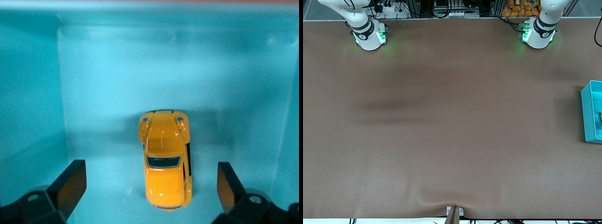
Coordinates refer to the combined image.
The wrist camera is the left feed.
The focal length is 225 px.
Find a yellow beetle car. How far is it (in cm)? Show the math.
Location: (166, 160)
Edge pixels: (163, 110), (167, 210)
Apparent size = sqrt((167 - 163)^2 + (210 - 110)^2) = 100 px
Actual size: about 9.4 cm
Depth = focal length * actual size / apparent size = 225 * 9.4 / 100 = 21.1 cm
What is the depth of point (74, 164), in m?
0.14
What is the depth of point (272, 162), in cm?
22.6
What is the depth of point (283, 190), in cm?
21.5
